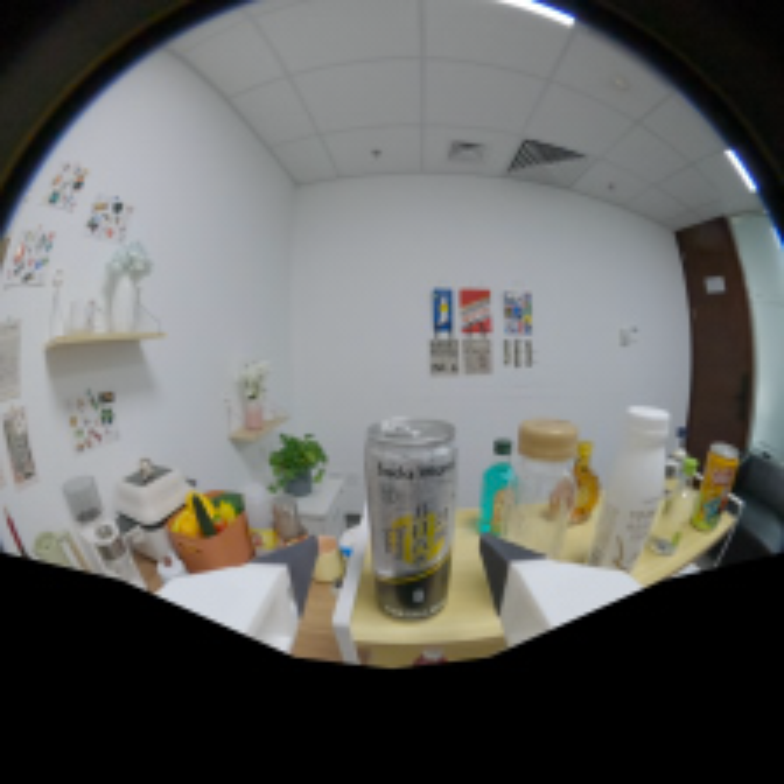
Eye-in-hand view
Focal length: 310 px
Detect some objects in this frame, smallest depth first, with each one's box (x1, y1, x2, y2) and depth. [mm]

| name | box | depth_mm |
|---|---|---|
| silver soda can | [364, 416, 458, 620] | 153 |
| white bottle | [588, 406, 668, 570] | 155 |
| clear glass jar | [504, 420, 578, 560] | 158 |
| amber bottle | [570, 441, 602, 525] | 271 |
| clear green bottle | [480, 438, 518, 536] | 275 |
| orange basket | [168, 511, 256, 574] | 571 |
| green potted plant | [270, 434, 329, 497] | 1315 |

